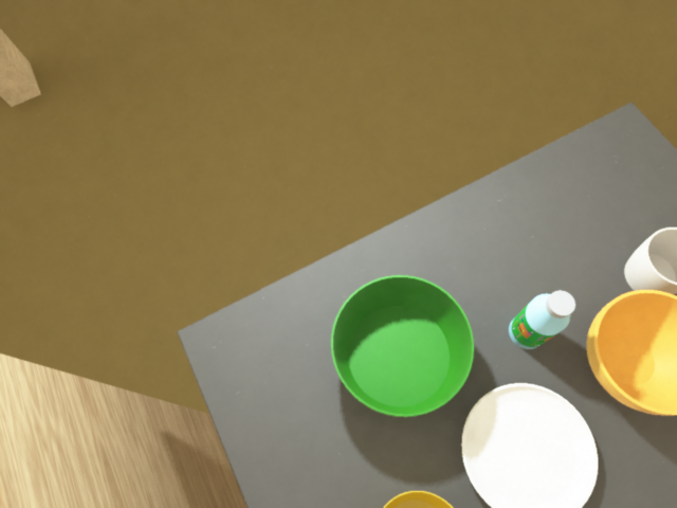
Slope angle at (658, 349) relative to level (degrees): 38
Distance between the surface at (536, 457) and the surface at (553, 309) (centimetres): 21
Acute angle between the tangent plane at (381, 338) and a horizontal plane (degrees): 0
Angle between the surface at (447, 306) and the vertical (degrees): 6
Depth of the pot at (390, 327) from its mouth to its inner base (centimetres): 8
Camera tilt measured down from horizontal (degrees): 68
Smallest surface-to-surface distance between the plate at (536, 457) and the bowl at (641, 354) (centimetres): 5
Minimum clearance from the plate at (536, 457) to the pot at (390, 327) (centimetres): 4
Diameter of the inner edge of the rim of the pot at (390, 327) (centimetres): 17
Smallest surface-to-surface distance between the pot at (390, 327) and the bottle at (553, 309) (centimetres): 7
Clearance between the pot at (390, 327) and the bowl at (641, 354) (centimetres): 15
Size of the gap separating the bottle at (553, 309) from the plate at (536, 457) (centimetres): 5
